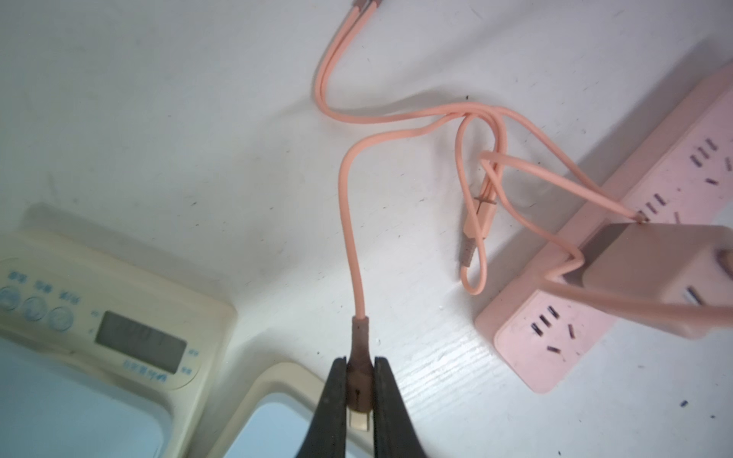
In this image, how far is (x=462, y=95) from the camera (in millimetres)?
165

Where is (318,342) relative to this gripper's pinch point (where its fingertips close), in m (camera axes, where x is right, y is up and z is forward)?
(-0.028, -0.019, 0.068)

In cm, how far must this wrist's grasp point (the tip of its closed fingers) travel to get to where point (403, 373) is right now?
8.4

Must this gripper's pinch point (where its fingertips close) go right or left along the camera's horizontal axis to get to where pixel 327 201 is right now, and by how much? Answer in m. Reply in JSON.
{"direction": "left", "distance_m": 0.022}

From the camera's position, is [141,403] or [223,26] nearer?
[141,403]

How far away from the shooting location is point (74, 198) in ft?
0.517

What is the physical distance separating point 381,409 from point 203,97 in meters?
0.184

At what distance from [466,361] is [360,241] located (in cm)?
10.0

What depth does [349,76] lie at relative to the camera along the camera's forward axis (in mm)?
163

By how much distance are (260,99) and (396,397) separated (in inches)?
6.53

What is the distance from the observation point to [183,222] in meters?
0.160

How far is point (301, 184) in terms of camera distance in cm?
16.2

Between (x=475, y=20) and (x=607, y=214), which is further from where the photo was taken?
(x=475, y=20)

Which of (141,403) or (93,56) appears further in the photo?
(93,56)

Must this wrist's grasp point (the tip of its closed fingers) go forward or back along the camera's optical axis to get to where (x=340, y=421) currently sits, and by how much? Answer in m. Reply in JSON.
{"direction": "back", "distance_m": 0.029}

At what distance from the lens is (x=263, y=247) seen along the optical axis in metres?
0.161

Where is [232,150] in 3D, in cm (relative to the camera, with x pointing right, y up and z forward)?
(-8.1, 4.4, 16.1)

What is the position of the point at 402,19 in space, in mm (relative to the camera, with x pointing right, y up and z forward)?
(26, 123, 164)

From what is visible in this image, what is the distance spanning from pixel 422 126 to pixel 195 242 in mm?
158

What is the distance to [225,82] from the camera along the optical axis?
0.161 metres

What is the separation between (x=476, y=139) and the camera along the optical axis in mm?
165

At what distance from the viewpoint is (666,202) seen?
0.143m

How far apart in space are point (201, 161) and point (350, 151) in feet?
0.305

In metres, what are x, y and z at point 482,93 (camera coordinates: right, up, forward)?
(0.077, 0.080, 0.165)

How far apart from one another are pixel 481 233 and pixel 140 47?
9.33 inches
